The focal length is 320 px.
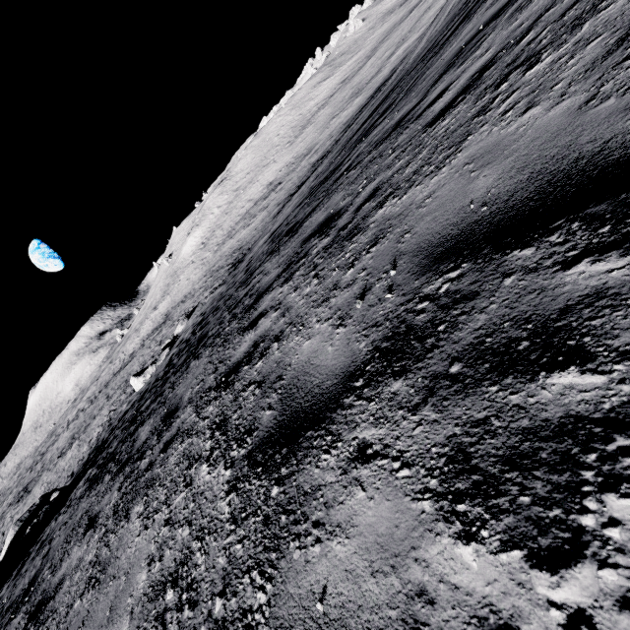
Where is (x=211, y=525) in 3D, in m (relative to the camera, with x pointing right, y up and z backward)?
(-0.64, -1.30, -1.96)

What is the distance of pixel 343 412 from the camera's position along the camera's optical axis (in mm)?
1607

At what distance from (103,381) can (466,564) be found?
269ft

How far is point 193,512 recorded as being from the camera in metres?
2.27

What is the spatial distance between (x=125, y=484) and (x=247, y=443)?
3.78m

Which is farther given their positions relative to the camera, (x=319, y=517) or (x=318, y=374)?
(x=318, y=374)

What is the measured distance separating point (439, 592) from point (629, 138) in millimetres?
1752

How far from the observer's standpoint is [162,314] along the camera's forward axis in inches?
2298

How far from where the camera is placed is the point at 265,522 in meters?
1.55

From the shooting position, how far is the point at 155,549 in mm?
2393

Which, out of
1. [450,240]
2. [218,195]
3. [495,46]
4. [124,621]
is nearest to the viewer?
[450,240]

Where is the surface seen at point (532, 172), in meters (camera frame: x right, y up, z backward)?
(1.11, 0.73, -1.62)

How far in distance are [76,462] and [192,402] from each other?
35038mm

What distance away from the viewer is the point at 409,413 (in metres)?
1.26

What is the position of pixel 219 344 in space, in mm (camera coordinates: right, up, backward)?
(-1852, -560, -6078)

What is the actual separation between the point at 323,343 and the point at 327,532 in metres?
1.27

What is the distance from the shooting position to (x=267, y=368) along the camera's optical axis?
2.95 m

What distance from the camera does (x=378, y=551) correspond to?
1007mm

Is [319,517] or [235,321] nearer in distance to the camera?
[319,517]

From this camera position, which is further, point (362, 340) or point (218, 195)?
point (218, 195)

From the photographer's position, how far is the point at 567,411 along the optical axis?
838mm

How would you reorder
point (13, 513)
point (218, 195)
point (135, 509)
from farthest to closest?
point (218, 195), point (13, 513), point (135, 509)

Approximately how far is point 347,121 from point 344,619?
38.2 meters
